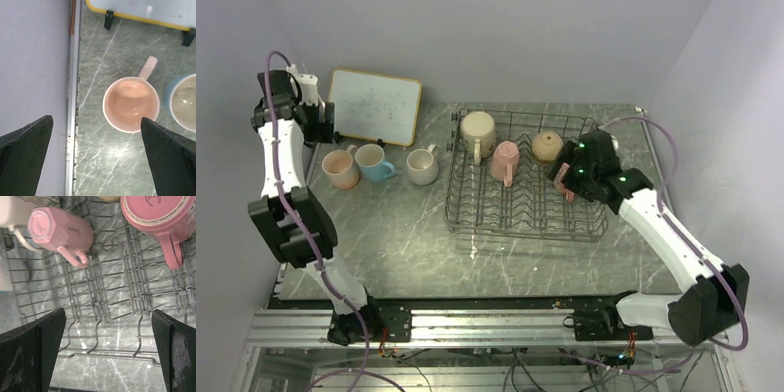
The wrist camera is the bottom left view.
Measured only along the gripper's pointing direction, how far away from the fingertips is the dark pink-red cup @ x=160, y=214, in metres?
0.092
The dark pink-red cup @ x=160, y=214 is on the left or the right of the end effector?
right
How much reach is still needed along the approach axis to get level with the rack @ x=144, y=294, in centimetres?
12.0
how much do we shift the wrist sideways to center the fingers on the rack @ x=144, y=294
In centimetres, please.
right by 6.2
